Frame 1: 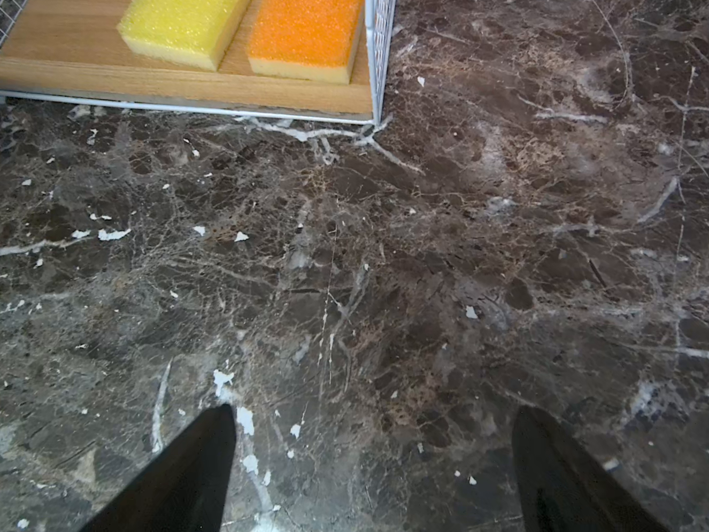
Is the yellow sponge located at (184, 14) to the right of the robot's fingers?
No
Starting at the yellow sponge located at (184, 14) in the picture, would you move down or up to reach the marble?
Down
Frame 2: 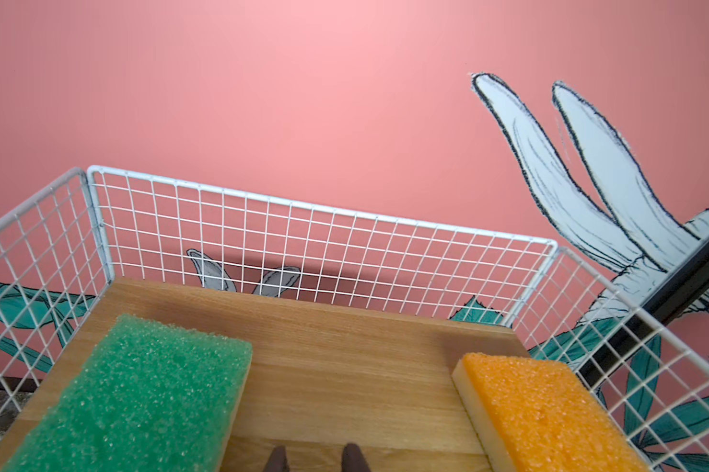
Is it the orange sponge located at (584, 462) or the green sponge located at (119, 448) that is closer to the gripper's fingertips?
The green sponge
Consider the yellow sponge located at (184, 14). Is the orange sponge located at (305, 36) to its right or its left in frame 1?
Right
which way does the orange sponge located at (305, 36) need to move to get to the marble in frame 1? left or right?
Right
